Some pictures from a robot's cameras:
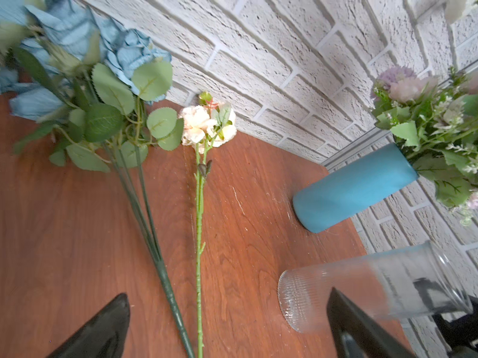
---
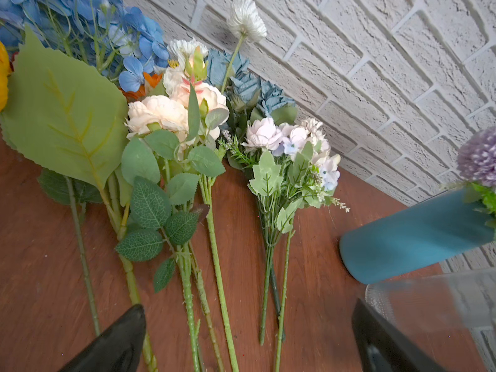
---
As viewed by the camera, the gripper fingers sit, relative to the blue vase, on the left.
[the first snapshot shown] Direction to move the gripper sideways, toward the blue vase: right.
